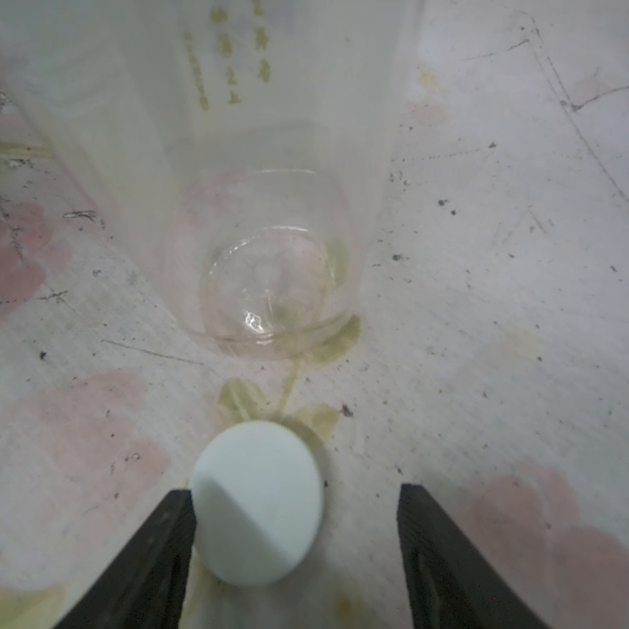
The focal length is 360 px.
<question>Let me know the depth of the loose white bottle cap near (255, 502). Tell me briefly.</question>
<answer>Depth: 10.1 centimeters.</answer>
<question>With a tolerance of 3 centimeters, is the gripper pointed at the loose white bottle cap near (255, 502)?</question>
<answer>yes</answer>
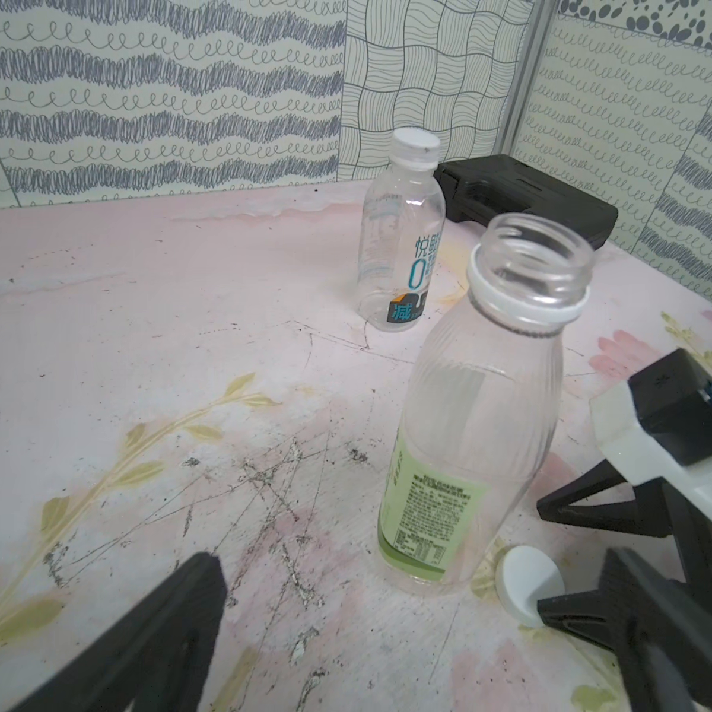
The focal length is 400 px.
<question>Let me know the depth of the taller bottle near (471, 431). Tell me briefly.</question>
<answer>Depth: 14.6 centimeters.</answer>
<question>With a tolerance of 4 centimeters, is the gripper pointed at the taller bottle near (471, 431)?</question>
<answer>yes</answer>
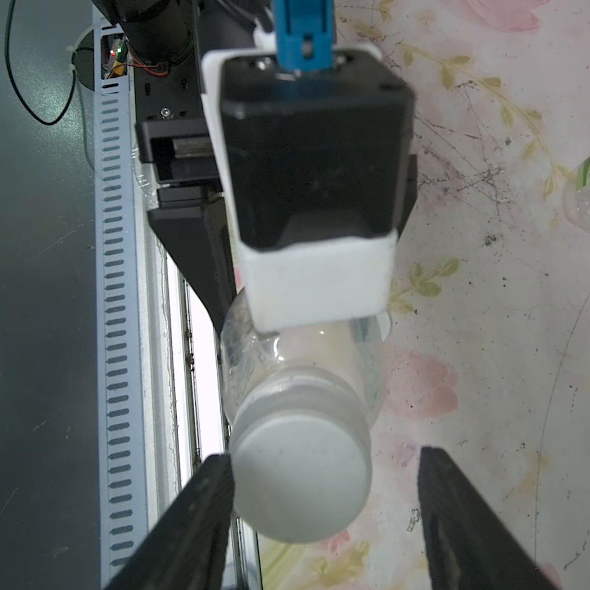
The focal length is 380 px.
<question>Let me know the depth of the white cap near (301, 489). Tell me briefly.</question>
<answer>Depth: 9.7 centimeters.</answer>
